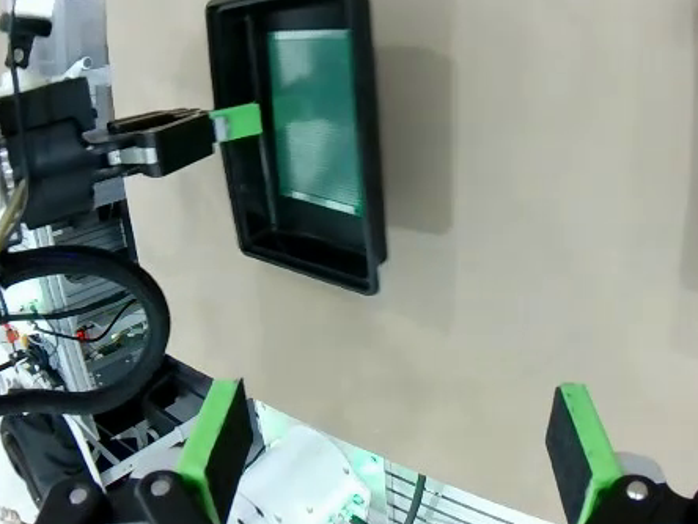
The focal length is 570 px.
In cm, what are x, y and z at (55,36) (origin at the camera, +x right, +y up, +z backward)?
(-91.2, 67.4, -147.4)

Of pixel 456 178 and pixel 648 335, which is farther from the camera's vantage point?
pixel 456 178

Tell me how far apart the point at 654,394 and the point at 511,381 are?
0.327 feet

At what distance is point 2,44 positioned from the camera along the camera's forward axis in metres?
1.199

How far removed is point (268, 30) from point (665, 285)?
30.1 centimetres

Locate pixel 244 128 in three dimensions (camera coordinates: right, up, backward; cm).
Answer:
(-7.3, 9.1, -37.6)

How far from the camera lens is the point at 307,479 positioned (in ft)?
2.297

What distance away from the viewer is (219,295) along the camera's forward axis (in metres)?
0.563

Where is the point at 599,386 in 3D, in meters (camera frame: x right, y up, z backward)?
(0.157, -0.080, -0.325)

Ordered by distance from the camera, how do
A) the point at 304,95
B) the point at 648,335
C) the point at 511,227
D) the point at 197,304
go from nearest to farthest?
the point at 648,335, the point at 511,227, the point at 304,95, the point at 197,304

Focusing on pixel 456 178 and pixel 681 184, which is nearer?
pixel 681 184

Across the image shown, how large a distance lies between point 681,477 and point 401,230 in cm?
25.6

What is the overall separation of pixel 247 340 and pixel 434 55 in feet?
1.130

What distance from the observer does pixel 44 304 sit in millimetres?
1459

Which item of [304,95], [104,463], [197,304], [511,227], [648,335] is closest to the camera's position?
[648,335]

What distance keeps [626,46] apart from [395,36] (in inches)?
5.82

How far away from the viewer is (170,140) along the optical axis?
31.7 centimetres

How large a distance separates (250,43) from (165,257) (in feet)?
1.032

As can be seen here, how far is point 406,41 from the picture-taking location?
33.7 centimetres

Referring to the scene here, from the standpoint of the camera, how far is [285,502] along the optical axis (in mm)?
673

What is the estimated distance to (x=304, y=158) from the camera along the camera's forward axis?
1.258 feet

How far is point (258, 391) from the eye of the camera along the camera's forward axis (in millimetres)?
575

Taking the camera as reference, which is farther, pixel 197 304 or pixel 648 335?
pixel 197 304
